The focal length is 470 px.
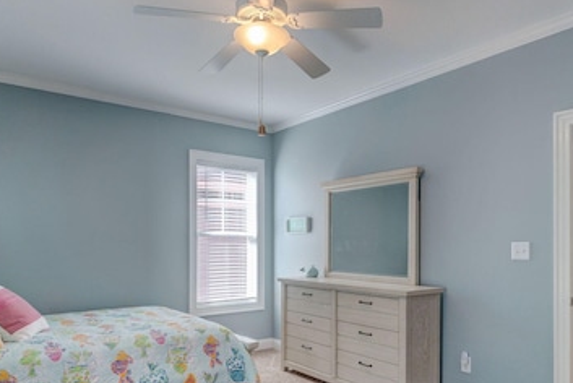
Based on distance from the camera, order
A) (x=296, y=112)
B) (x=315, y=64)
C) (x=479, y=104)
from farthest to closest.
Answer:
(x=296, y=112) → (x=479, y=104) → (x=315, y=64)

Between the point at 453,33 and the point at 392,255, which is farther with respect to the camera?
the point at 392,255

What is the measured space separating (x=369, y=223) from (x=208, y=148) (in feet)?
6.38

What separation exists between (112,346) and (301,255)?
250cm

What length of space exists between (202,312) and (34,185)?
193 centimetres

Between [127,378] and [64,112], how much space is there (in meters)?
2.53

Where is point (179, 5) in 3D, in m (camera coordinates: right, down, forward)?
(-0.60, -1.04, 2.88)

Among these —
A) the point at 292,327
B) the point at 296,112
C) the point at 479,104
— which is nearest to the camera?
the point at 479,104

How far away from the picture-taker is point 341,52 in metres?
3.49

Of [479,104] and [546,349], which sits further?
[479,104]

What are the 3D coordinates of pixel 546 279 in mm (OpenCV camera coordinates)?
(1635, 557, 2808)

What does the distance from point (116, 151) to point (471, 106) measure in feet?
10.3

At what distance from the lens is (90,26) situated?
3179mm

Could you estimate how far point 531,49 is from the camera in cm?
307

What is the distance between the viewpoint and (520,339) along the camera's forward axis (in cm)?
291

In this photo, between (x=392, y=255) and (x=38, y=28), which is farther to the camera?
(x=392, y=255)

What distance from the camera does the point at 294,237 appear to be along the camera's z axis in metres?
5.10

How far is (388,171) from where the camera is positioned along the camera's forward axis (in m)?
3.99

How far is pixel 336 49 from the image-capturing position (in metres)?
3.44

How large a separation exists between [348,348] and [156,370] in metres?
1.50

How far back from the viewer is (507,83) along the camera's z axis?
10.5ft

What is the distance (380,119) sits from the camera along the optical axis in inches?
164

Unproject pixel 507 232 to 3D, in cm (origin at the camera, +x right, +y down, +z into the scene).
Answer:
(150, 28, 308)
